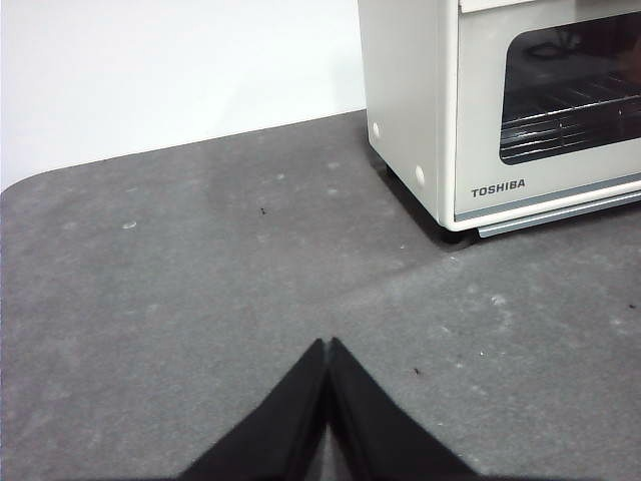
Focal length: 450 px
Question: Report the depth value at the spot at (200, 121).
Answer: approximately 0.684 m

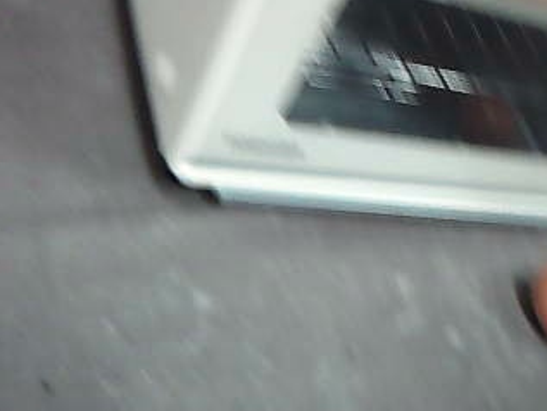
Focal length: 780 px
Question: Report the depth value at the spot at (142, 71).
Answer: approximately 0.489 m

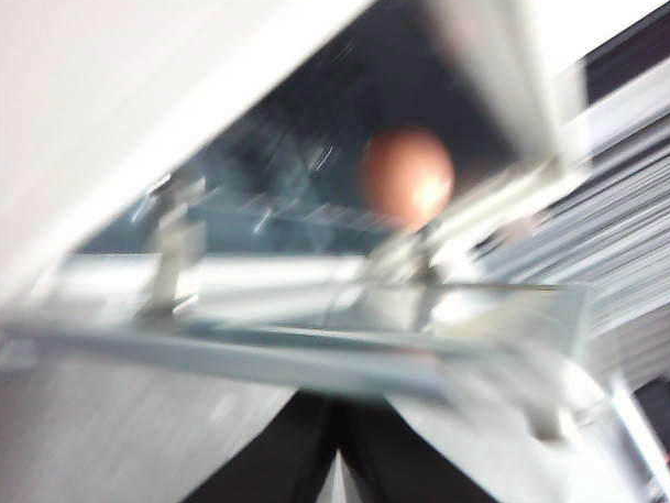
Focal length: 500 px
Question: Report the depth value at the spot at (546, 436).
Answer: approximately 0.117 m

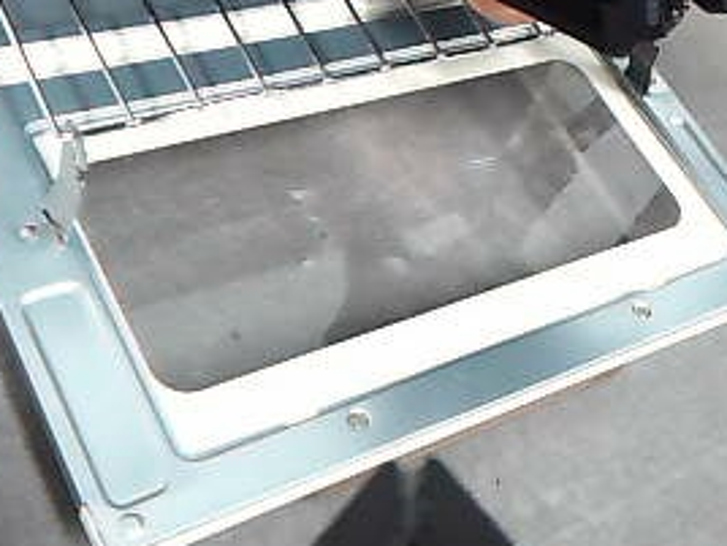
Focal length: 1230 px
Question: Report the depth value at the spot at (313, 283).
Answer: approximately 0.453 m

